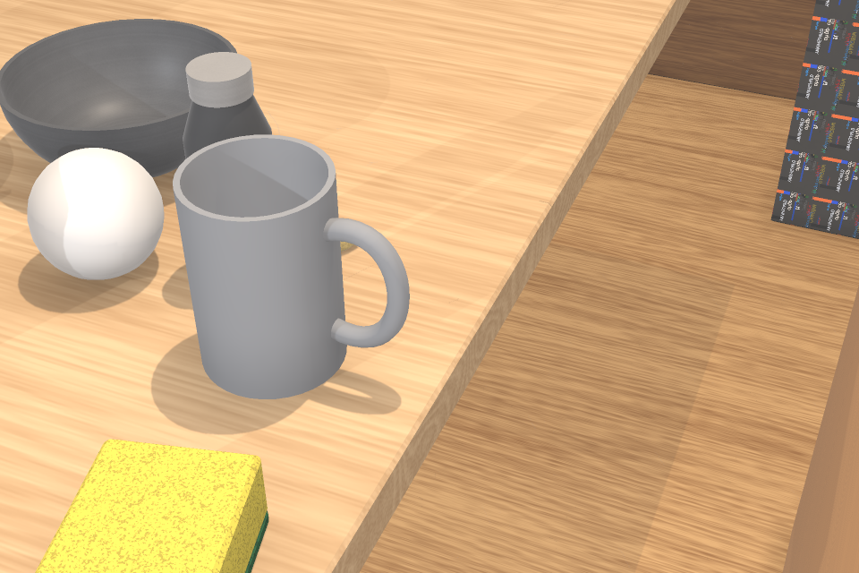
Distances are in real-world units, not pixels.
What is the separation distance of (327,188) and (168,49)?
0.934 ft

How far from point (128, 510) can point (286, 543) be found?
0.067 metres

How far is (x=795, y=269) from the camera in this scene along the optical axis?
6.733ft

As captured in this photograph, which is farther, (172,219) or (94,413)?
(172,219)

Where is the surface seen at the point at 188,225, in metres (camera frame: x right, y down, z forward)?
(-0.101, -0.026, 0.489)

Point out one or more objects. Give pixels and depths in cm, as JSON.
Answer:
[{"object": "mug", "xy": [275, 265], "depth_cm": 48.9}, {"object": "bowl", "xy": [107, 89], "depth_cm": 72.9}]

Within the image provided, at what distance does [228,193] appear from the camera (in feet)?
1.764

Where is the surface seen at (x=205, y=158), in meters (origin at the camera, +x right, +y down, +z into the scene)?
(-0.099, -0.057, 0.519)

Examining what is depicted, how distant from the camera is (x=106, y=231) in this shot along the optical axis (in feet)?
1.854

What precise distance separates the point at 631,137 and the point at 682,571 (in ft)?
3.661

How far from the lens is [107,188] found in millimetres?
565

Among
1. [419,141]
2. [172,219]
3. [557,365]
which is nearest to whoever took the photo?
[172,219]

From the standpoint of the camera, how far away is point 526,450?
171.0 centimetres

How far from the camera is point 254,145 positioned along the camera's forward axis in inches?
20.79

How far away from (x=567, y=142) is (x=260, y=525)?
342mm

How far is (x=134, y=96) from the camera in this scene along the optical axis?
2.404ft

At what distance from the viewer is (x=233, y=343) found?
0.516 m
